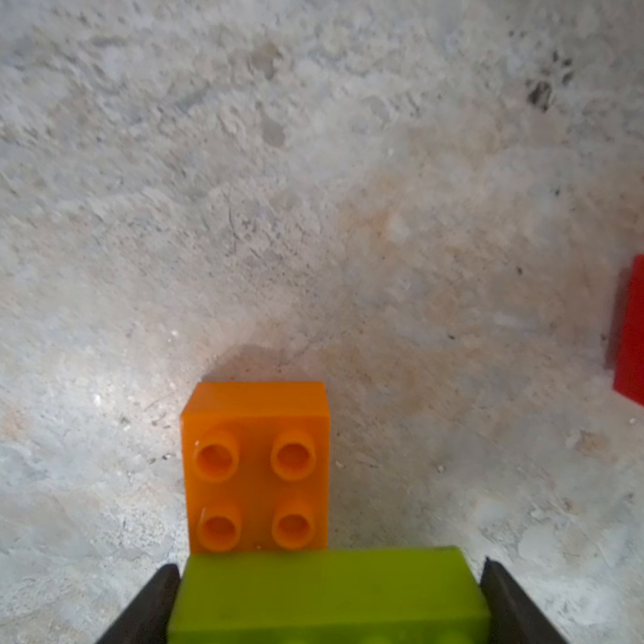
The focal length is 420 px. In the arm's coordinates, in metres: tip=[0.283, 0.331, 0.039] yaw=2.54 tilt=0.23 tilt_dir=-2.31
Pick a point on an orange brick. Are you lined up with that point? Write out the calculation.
Orange brick: pixel (256, 463)
Going straight down, the gripper lands at: (326, 581)
Gap right in the picture ~ -0.015 m
Gap up in the picture ~ 0.027 m
Picture right, in the arm's axes = (cos(yaw), sin(yaw)) = (cos(2.54), sin(2.54)) = (-0.824, 0.566)
Picture up, in the arm's axes = (-sin(yaw), cos(yaw)) = (-0.566, -0.824)
Move = gap right * picture right + gap up * picture up = -0.015 * (-0.824, 0.566) + 0.027 * (-0.566, -0.824) = (-0.003, -0.031) m
Target = tip + move = (0.283, 0.331) + (-0.003, -0.031) = (0.280, 0.300) m
Distance to move = sqrt((-0.003)**2 + (-0.031)**2) = 0.031 m
Lined up (within 0.02 m)? 0.031 >= 0.02, so no
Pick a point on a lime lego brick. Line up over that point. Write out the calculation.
Lime lego brick: pixel (325, 621)
Going straight down, the gripper lands at: (326, 581)
Gap right in the picture ~ -0.001 m
Gap up in the picture ~ 0.009 m (as if seen from straight overhead; perspective puts the point's pixel below the landing spot)
Picture right, in the arm's axes = (cos(yaw), sin(yaw)) = (cos(2.54), sin(2.54)) = (-0.824, 0.566)
Picture up, in the arm's axes = (-sin(yaw), cos(yaw)) = (-0.566, -0.824)
Move = gap right * picture right + gap up * picture up = -0.001 * (-0.824, 0.566) + 0.009 * (-0.566, -0.824) = (-0.004, -0.008) m
Target = tip + move = (0.283, 0.331) + (-0.004, -0.008) = (0.279, 0.323) m
Distance to move = sqrt((-0.004)**2 + (-0.008)**2) = 0.009 m
Lined up to begin with (within 0.02 m)? 0.009 < 0.02, so yes
